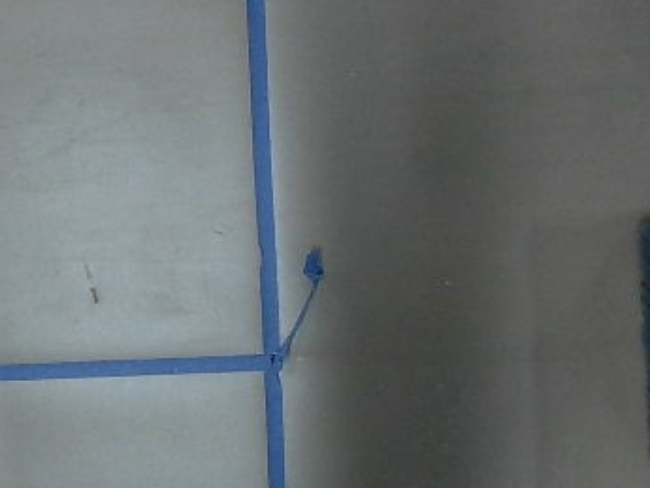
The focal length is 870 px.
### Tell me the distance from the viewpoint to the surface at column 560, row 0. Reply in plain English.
I'd say 47.7 cm.

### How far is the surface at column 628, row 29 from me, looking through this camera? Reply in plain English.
Depth: 48.1 cm.

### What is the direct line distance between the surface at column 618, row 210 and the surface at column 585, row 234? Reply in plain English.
Approximately 2.3 cm.

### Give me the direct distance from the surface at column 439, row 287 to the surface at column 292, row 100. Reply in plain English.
approx 13.5 cm

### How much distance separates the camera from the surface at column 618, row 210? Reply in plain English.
50.0 cm, roughly.

